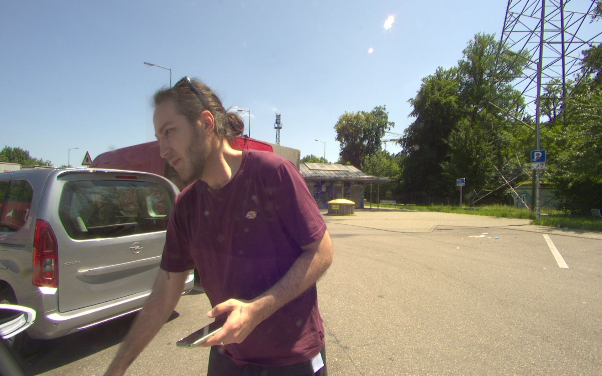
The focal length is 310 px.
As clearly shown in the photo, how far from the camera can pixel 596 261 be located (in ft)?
23.1

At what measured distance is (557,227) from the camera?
1436cm

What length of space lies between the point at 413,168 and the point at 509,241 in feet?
147

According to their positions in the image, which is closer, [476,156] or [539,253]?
[539,253]

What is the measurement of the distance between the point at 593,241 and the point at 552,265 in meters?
5.77

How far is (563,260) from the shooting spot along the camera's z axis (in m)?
7.21

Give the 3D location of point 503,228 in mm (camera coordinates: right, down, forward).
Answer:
(9379, 1554, 14261)

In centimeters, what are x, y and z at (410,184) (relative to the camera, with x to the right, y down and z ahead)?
(2020, -170, 5677)

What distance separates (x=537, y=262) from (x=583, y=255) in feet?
6.11

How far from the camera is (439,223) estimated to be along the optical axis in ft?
54.4

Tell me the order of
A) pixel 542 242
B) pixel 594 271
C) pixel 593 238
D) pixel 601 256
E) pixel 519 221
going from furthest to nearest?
pixel 519 221, pixel 593 238, pixel 542 242, pixel 601 256, pixel 594 271

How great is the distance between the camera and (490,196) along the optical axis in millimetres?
47698

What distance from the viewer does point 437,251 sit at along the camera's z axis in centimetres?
837

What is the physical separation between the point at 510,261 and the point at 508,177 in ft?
133

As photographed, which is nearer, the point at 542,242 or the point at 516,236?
the point at 542,242

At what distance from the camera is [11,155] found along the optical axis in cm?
6642

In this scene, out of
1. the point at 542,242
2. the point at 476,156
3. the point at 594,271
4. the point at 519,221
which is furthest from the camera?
the point at 476,156

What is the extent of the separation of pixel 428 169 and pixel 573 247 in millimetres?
44685

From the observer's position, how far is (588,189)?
81.2 feet

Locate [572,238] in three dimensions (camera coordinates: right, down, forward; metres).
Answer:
(9.72, 1.54, 11.03)

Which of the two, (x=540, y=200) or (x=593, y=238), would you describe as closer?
(x=593, y=238)

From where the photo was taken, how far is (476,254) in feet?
25.9

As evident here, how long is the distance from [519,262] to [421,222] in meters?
10.6
